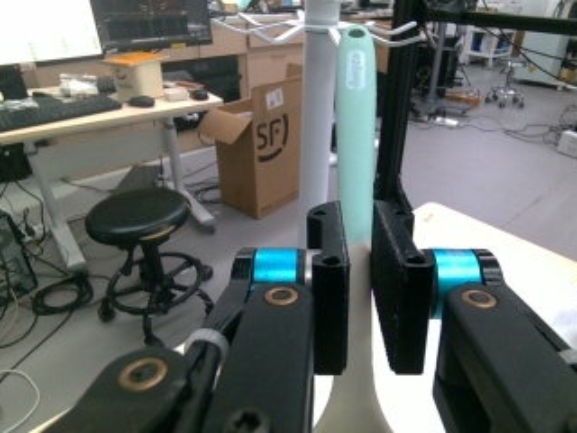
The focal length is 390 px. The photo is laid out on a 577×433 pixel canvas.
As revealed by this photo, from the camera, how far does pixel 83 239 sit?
1.911m

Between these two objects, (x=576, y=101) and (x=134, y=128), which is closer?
(x=134, y=128)

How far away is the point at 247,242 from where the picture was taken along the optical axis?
189.2 cm

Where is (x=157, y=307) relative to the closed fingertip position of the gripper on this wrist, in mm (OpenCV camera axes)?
(-454, 299, 1240)

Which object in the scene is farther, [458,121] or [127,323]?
[458,121]

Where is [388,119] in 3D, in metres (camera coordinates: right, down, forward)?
(0.438, -0.420, 1.673)

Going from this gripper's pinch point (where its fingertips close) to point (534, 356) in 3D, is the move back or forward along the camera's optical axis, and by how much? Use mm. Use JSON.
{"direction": "back", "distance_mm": 59}

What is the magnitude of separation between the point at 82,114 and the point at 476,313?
161.4 centimetres

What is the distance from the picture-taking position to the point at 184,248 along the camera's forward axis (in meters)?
1.852

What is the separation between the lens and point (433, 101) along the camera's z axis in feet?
13.079

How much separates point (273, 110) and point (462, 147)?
1.993 metres

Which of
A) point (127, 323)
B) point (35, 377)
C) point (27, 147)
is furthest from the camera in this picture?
point (27, 147)

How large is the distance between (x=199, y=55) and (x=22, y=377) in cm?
202.4

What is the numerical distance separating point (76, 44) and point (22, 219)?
0.916 m

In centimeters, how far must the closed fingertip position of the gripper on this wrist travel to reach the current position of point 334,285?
3.8

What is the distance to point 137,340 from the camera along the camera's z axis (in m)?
1.381

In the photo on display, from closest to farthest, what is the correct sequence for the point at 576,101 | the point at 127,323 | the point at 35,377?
1. the point at 35,377
2. the point at 127,323
3. the point at 576,101

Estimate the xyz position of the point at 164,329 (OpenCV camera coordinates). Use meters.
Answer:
(-0.428, 0.395, 1.406)

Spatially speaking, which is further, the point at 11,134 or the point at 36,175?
the point at 36,175

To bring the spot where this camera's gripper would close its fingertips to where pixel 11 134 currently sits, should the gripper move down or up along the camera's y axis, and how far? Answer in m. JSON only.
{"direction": "up", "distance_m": 0.265}

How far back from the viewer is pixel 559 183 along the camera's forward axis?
2.593 m

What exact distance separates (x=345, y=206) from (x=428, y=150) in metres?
3.250

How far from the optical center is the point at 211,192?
2.340 meters

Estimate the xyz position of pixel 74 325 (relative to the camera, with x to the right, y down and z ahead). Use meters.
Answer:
(-0.755, 0.388, 1.447)

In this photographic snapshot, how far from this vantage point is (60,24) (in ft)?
4.861

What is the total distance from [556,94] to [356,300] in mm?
5801

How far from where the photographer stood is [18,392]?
4.008 feet
